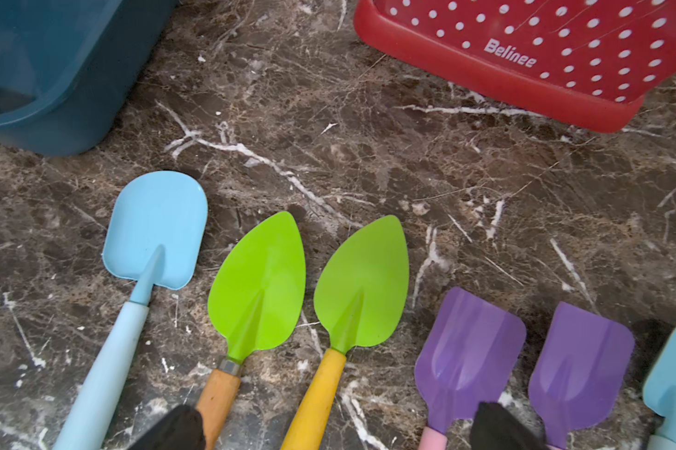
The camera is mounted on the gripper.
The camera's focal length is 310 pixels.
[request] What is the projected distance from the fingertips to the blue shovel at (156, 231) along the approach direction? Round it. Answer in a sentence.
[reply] In the pointing direction, the distance still to close between the jaws and the blue shovel at (156, 231) is 17 cm.
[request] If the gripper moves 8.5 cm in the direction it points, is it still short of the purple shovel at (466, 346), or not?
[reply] Yes.
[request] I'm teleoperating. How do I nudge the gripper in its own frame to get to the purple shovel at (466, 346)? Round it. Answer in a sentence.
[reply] It's 10 cm right, 8 cm down and 12 cm forward in the gripper's frame.
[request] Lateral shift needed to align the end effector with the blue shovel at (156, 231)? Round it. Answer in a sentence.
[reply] To line the gripper up with the blue shovel at (156, 231), it needs to move 15 cm left.
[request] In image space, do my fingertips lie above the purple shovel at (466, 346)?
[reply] No.
